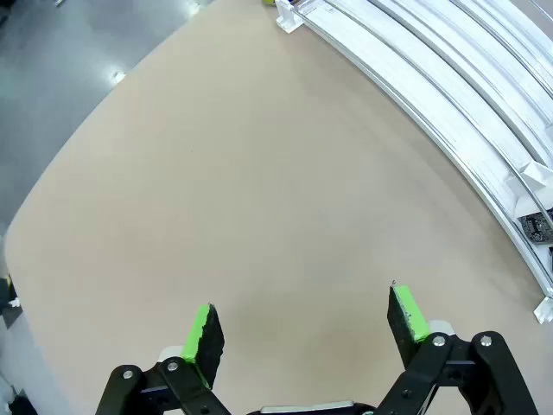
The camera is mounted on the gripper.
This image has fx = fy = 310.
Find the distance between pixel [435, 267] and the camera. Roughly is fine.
Close to 9 inches.

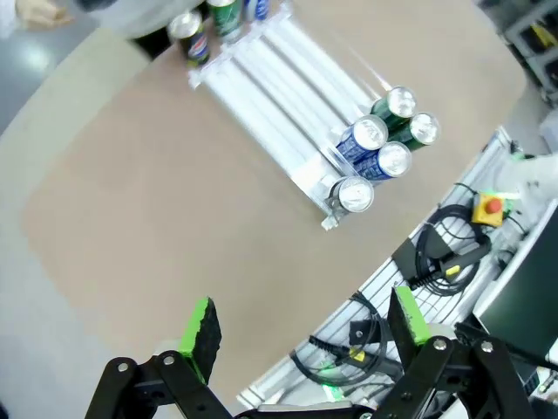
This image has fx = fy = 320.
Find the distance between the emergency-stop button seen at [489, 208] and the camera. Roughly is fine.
Close to 26 inches.

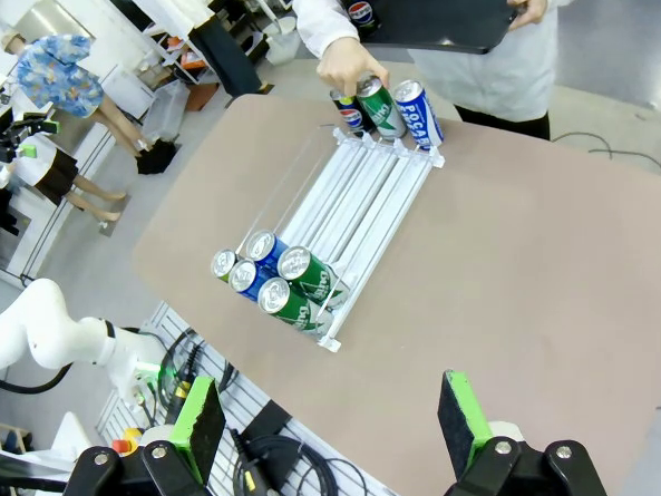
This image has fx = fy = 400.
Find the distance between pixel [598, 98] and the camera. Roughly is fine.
Close to 60 inches.

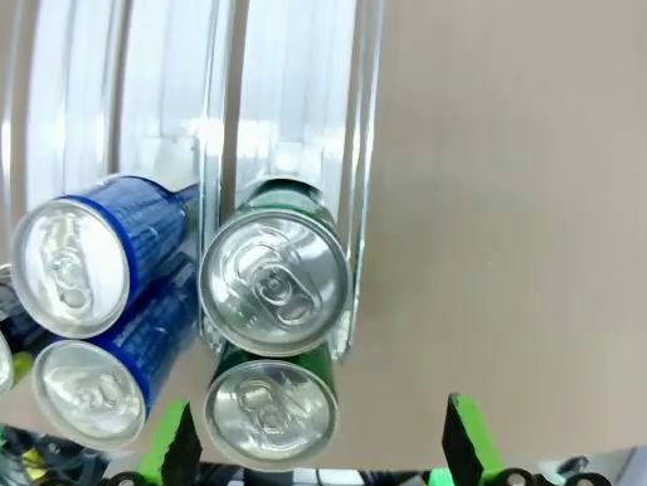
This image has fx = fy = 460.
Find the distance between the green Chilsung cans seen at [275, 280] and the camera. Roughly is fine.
Close to 6 inches.

